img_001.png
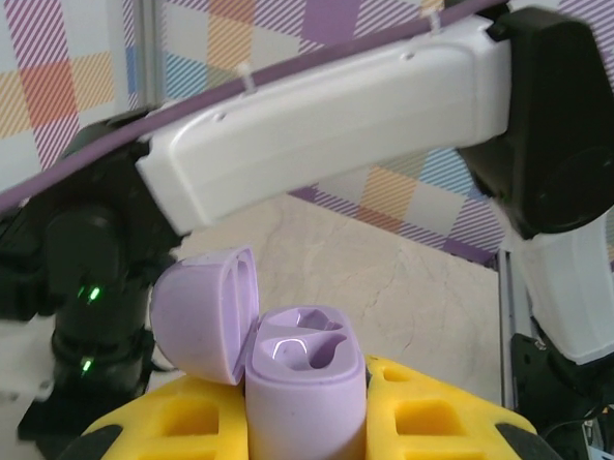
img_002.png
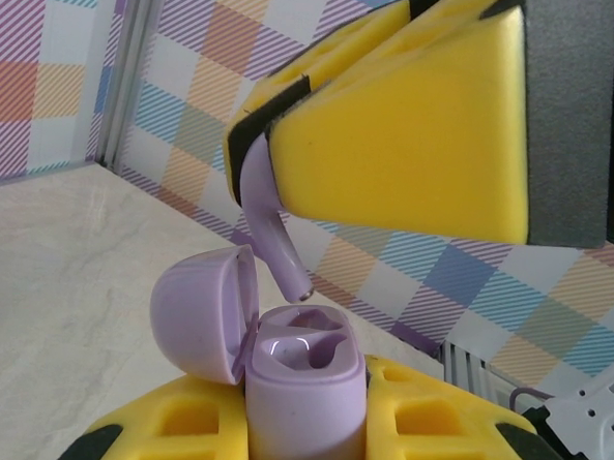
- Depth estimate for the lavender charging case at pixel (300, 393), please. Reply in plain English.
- The lavender charging case at pixel (300, 393) sits about 0.058 m away.
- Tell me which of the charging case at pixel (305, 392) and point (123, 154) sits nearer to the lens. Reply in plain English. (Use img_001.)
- Pretty sure it's the charging case at pixel (305, 392).
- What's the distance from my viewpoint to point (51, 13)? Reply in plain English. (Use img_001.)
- 0.583 m from the camera.
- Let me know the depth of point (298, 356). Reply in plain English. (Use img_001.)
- Estimated at 0.072 m.
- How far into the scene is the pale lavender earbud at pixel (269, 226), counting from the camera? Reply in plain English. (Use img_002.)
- 0.075 m.
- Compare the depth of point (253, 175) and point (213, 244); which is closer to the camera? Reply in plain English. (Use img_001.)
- Point (253, 175) is closer to the camera.
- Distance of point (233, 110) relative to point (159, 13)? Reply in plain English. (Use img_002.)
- Roughly 0.207 m.
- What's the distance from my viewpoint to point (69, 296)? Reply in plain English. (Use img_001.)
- Looks like 0.234 m.
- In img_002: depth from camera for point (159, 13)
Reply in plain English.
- That's 0.696 m.
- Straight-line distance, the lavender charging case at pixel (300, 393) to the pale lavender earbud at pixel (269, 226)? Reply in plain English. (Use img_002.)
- Around 0.030 m, point to point.
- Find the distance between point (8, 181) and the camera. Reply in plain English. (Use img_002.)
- Its depth is about 0.606 m.
